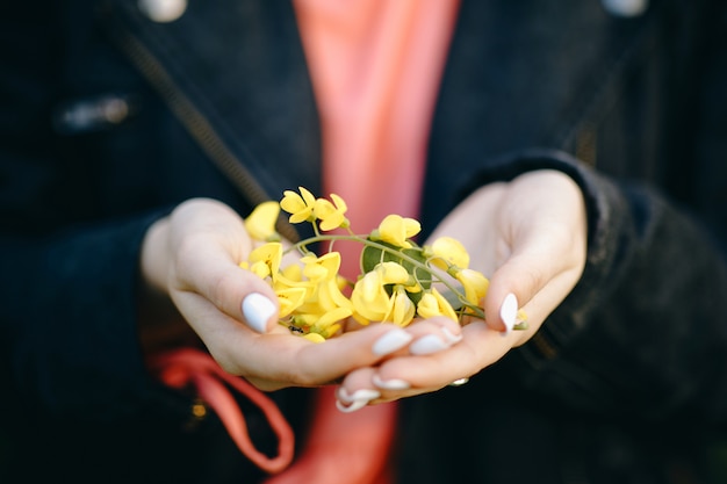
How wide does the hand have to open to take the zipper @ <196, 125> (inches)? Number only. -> 0.6
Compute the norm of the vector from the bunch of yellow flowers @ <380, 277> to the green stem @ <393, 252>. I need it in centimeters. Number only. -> 2.0
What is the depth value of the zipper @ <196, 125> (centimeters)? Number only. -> 62.4
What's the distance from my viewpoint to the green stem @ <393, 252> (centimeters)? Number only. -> 41.0
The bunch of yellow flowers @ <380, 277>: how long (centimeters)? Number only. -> 12.4
